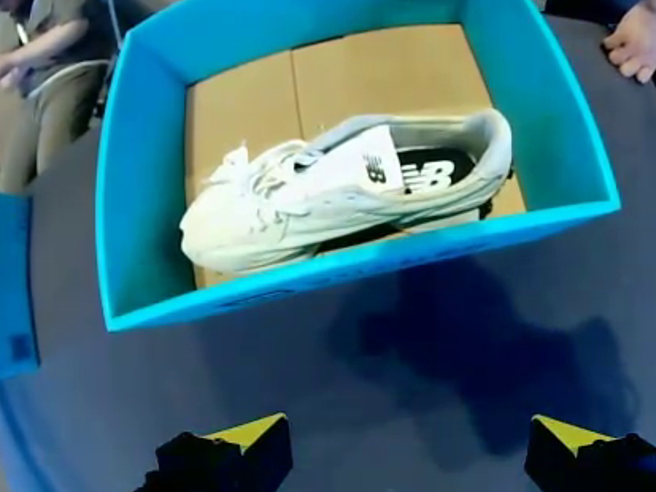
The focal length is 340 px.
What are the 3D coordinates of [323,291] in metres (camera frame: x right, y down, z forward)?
(-0.005, 0.043, 0.322)

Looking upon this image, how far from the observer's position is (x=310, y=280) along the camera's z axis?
21.8cm

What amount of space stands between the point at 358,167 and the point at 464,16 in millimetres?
286

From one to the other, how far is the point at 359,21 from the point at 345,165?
0.792ft

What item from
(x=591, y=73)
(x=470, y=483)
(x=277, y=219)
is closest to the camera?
(x=277, y=219)

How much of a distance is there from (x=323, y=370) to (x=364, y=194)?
0.613 feet

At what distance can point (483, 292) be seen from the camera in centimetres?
29.5

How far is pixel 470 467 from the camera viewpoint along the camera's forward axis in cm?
27.0

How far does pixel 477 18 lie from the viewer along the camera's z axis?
0.290 m

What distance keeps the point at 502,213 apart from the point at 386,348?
0.583 feet

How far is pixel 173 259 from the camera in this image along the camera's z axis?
1.040 ft

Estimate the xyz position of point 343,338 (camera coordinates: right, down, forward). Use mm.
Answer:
(14, 89, 313)

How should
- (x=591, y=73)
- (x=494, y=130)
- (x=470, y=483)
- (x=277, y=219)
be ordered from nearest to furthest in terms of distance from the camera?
(x=494, y=130) → (x=277, y=219) → (x=470, y=483) → (x=591, y=73)

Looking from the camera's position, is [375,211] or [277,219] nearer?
[375,211]

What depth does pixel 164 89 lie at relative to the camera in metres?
0.332

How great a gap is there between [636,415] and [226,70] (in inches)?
26.71

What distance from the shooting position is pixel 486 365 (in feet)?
0.933

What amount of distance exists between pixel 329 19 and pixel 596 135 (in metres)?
0.306

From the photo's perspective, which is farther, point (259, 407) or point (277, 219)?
point (259, 407)

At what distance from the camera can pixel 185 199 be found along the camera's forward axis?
1.183 feet

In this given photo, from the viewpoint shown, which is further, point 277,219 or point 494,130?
point 277,219

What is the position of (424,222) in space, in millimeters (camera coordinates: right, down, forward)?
(72, -18, 246)

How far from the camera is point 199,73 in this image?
0.368 metres
